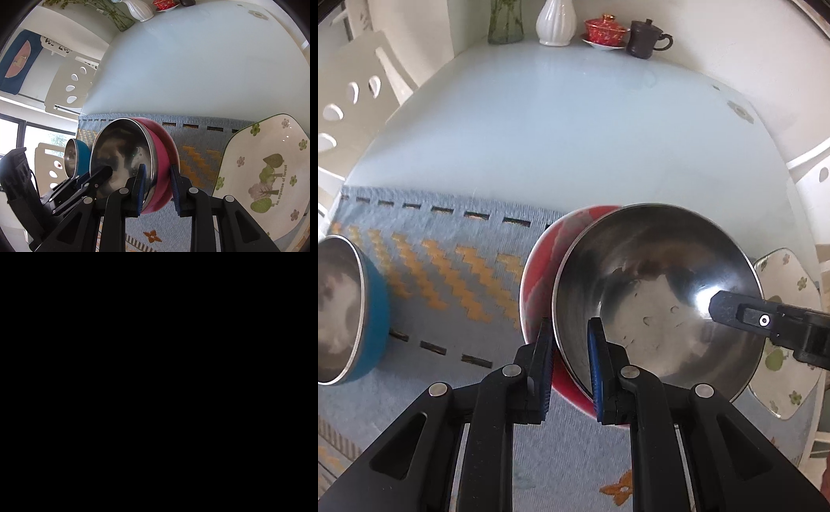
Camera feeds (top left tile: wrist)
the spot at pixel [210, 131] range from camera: 0.168 meters
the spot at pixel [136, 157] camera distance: 0.173 meters
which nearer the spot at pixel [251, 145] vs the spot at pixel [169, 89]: the spot at pixel [251, 145]
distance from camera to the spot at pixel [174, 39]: 0.238 meters
